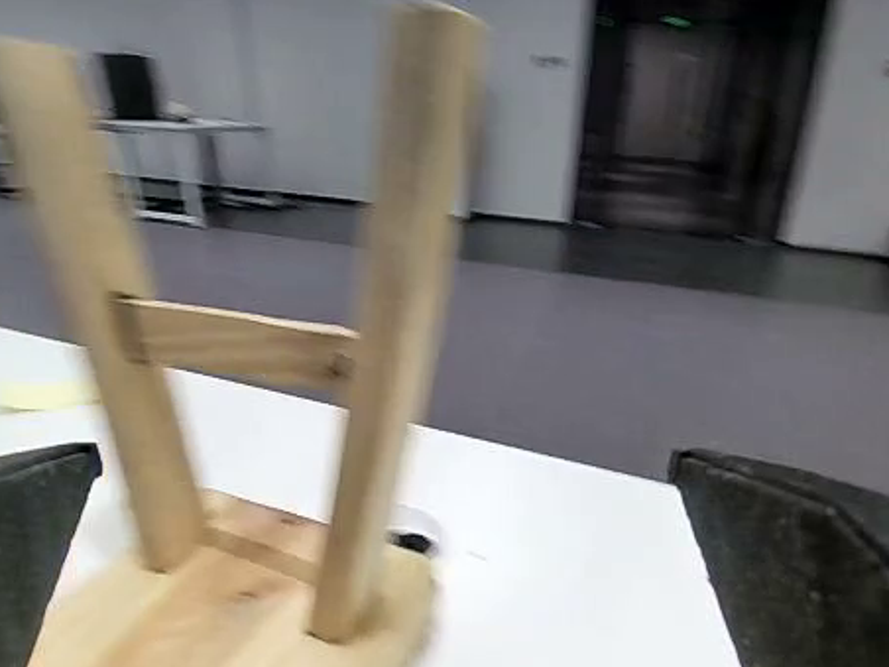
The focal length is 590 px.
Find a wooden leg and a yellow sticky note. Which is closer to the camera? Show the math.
Wooden leg: pixel (437, 40), depth ≈ 16.1 cm
Yellow sticky note: pixel (12, 398), depth ≈ 46.5 cm
Depths: 16.1 < 46.5
Answer: wooden leg
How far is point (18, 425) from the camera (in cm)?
42.9
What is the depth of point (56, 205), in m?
0.22
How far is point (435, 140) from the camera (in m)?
0.17
